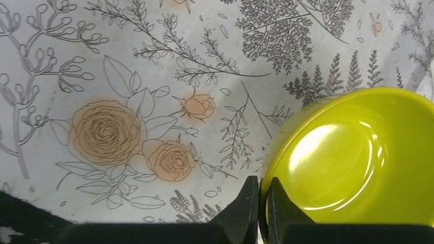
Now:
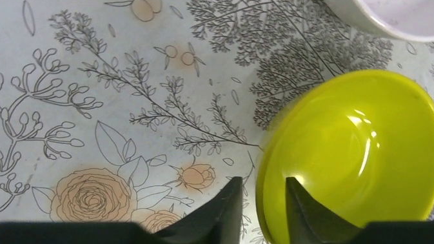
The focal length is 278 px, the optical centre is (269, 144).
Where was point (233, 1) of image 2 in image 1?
out of view
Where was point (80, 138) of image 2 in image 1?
[91, 72]
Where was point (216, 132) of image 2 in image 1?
[211, 63]
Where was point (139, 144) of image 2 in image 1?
[144, 77]
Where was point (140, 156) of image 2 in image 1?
[146, 88]
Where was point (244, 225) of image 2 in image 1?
[247, 155]
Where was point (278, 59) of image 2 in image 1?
out of view
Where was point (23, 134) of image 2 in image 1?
[40, 69]
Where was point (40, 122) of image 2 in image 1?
[54, 57]
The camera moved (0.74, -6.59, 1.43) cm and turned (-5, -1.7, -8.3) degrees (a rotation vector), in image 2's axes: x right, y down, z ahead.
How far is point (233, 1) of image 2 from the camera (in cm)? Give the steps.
In image 1: out of view, so can't triangulate
Depth by eye ≈ 14.8 cm
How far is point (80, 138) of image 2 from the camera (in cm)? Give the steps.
In image 1: (91, 72)
Lens distortion: small
With the camera's turn undone = (91, 72) rotated by (5, 1.7, 8.3) degrees = (111, 22)
Disparity in y = 22 − 138 = -116 px
Pixels from centre = 22 − 144 = -122 px
Depth = (focal length × move down − pixels from centre × move ahead) ÷ disparity = (278 × (-6.59) − (-122) × 1.43) ÷ (-116) = (-1832.02 − (-174.46)) ÷ (-116) = -1657.56 ÷ (-116) = 14.3 cm
